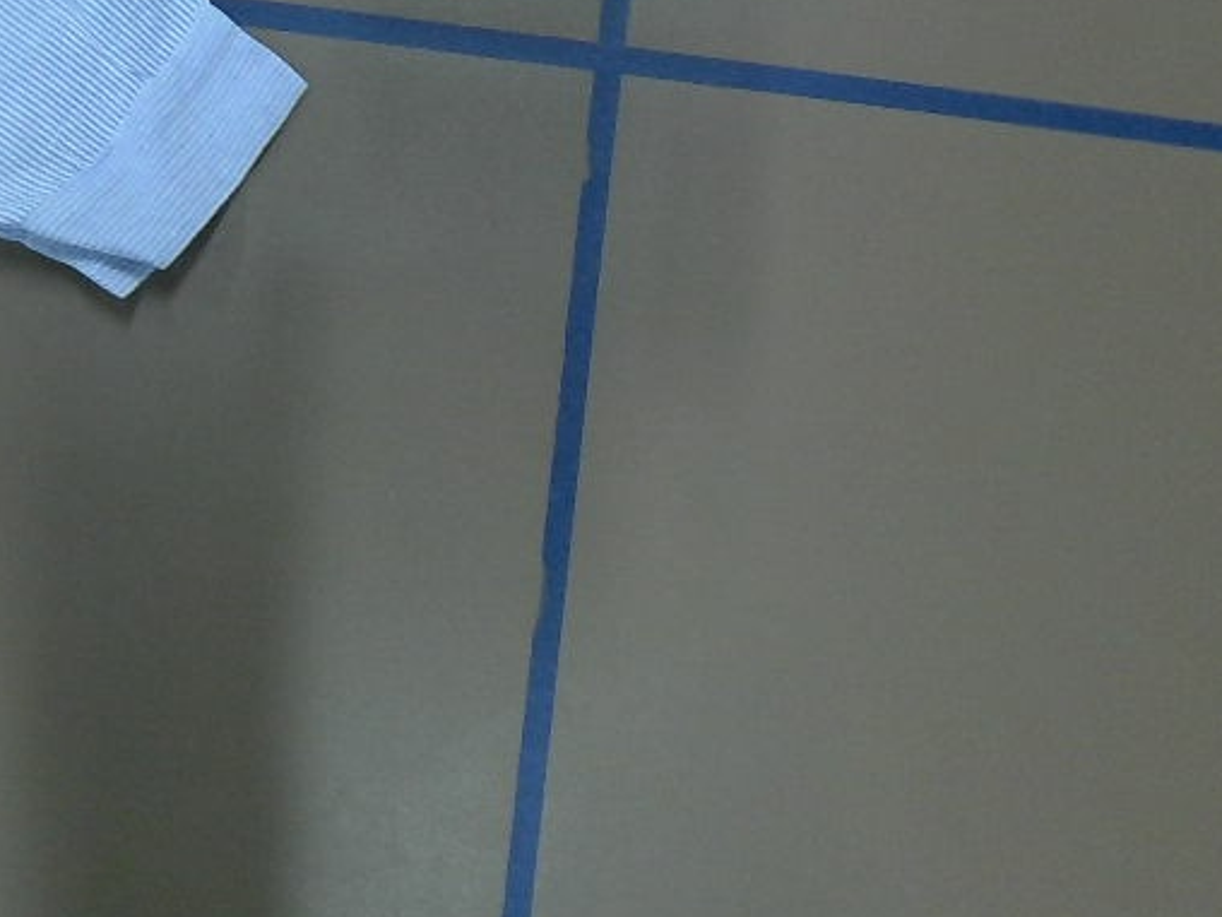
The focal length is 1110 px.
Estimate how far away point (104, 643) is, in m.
0.384
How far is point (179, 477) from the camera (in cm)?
38.7
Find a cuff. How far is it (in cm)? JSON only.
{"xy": [210, 111], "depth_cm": 39.0}
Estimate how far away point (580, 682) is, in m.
0.392
